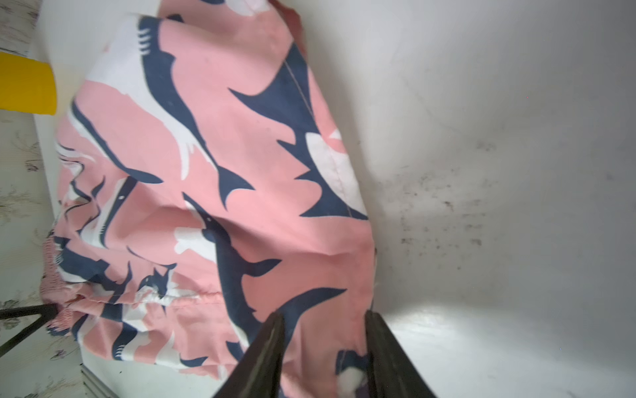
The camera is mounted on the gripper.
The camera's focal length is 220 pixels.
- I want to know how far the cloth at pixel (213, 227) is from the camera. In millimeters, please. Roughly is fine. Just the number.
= 150
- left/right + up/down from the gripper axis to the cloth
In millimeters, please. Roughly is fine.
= left 71 and up 5
